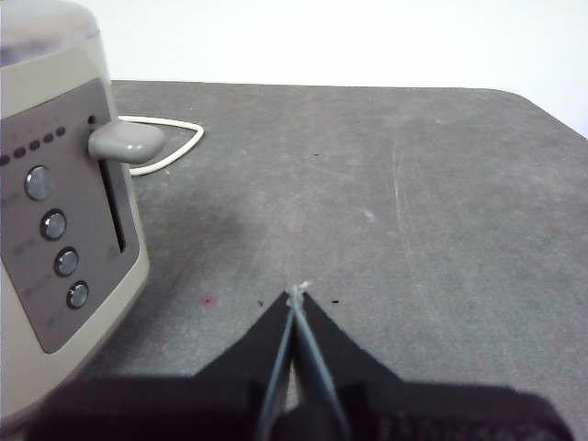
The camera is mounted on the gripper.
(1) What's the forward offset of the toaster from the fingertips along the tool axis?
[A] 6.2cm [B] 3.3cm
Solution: A
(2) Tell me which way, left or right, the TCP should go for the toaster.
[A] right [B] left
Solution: B
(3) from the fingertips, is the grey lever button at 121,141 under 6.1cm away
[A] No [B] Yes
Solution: A
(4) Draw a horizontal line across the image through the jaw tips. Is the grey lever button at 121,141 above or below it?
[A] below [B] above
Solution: B
